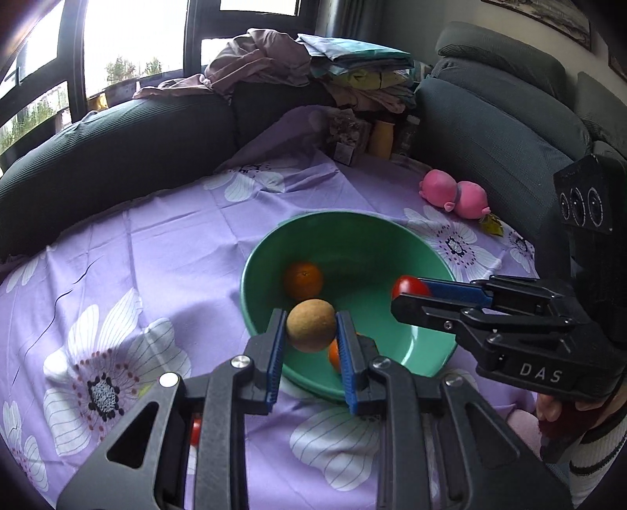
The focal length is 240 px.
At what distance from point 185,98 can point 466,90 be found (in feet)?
2.744

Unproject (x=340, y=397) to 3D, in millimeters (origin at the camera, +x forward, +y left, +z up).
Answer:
(133, -16, -89)

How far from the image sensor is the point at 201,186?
1.384 ft

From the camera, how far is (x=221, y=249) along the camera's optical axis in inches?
11.97

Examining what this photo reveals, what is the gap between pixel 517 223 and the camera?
0.470 meters

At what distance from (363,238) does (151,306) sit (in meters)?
0.257

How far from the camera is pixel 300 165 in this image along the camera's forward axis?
0.509 metres

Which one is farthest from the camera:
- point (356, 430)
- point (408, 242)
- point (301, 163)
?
point (301, 163)

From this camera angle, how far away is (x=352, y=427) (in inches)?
5.85

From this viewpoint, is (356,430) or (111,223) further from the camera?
(111,223)

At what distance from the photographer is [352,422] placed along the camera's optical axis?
0.153m

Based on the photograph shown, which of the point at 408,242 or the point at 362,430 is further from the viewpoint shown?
the point at 408,242

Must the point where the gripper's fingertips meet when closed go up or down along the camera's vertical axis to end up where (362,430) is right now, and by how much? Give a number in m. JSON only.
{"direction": "down", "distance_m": 0.098}

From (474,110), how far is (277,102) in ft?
1.930

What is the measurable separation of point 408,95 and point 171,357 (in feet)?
2.771

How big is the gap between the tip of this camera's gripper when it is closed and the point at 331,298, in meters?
0.144

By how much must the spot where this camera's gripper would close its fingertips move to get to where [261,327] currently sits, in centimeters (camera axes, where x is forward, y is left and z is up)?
(6.2, 4.4, -2.4)

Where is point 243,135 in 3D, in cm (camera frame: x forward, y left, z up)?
(49.4, 16.7, 28.4)

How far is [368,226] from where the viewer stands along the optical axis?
273 mm

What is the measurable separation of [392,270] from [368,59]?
52.9 cm

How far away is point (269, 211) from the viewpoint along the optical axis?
14.53 inches

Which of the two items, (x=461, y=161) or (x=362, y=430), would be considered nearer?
(x=362, y=430)

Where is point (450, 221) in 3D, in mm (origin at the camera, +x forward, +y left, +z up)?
(455, -292, 77)

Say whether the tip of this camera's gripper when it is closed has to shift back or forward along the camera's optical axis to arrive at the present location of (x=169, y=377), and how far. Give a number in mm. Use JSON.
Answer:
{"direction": "back", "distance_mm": 68}

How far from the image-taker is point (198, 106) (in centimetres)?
40.8

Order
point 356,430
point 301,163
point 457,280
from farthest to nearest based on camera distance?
point 301,163
point 457,280
point 356,430

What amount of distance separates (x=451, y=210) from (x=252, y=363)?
51.2 centimetres
